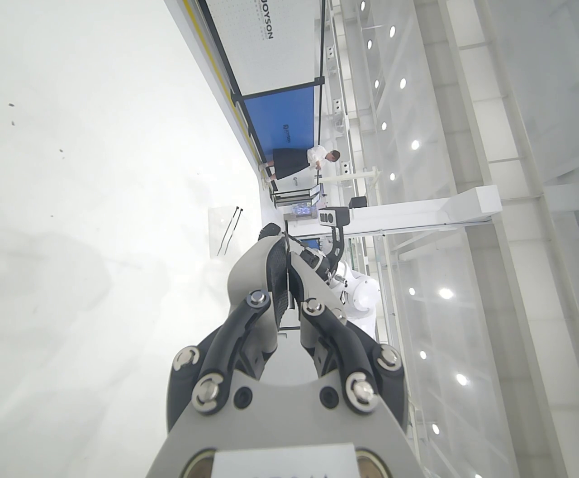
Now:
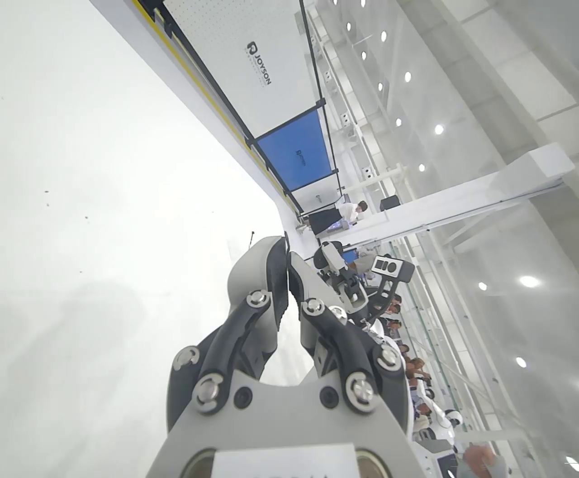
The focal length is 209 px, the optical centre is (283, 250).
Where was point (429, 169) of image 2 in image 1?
[397, 179]
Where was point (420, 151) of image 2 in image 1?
[395, 160]
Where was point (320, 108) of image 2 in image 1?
[317, 87]
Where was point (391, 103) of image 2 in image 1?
[382, 105]
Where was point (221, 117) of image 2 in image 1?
[209, 59]
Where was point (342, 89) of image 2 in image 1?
[341, 73]
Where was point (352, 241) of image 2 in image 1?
[317, 230]
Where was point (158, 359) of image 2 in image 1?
[122, 331]
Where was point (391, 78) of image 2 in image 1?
[388, 79]
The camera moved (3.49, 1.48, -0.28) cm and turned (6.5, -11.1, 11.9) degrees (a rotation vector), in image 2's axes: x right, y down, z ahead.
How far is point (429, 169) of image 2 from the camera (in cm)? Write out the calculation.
Match in image 1: (397, 179)
Lens distortion: small
With the camera's turn undone = (397, 179) rotated by (-6.5, 11.1, -11.9) degrees = (433, 169)
Shift in x = 433 - 429 = 4 px, too small to triangulate
Depth: about 335.4 cm
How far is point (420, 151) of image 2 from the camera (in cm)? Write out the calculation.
Match in image 1: (395, 160)
Lens distortion: small
With the camera's turn undone = (395, 160) rotated by (-6.5, 11.1, -11.9) degrees = (424, 151)
Shift in x = 424 - 420 = 4 px, too small to triangulate
Depth: about 343.7 cm
